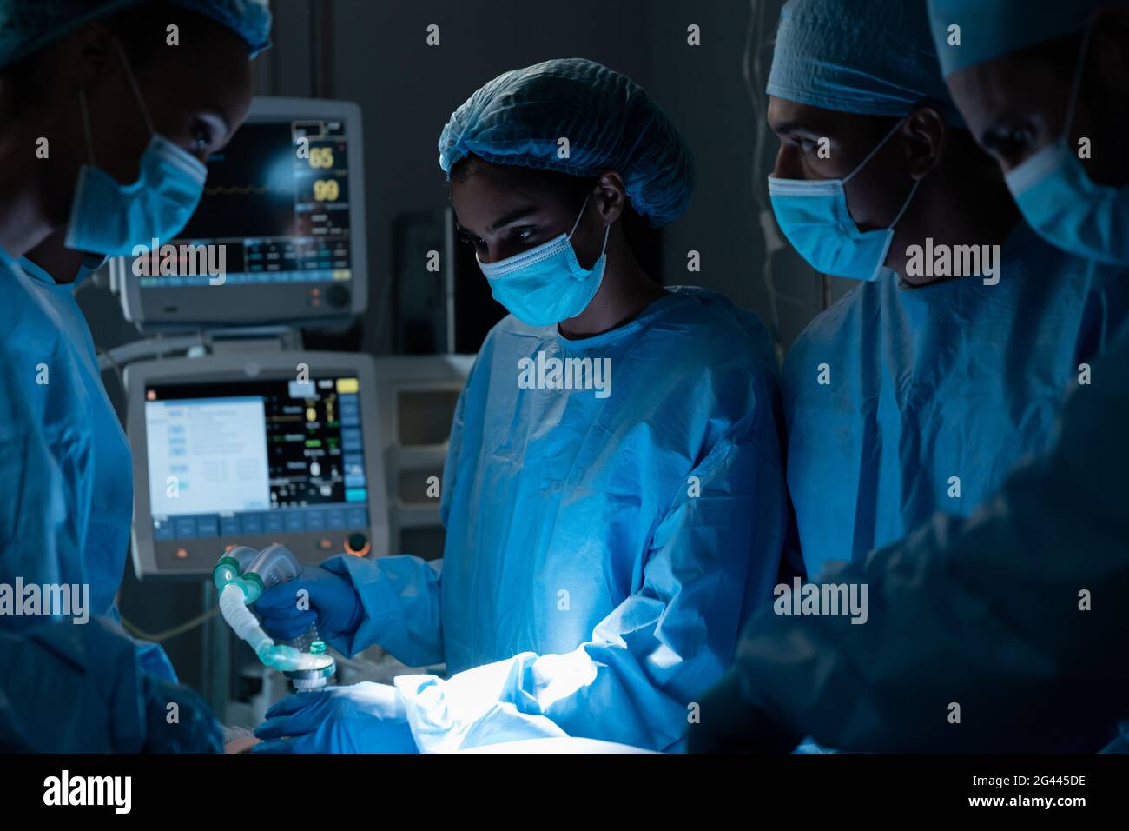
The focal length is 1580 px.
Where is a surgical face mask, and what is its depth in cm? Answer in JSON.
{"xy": [136, 200], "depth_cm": 162.8}
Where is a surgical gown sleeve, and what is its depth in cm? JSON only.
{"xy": [636, 632], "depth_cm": 185.5}
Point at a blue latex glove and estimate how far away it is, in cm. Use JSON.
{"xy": [338, 722], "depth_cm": 179.0}
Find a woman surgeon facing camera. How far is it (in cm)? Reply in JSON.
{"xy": [565, 472], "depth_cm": 201.6}
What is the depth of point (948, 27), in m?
1.62
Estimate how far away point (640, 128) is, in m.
1.96
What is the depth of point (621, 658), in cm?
183.9
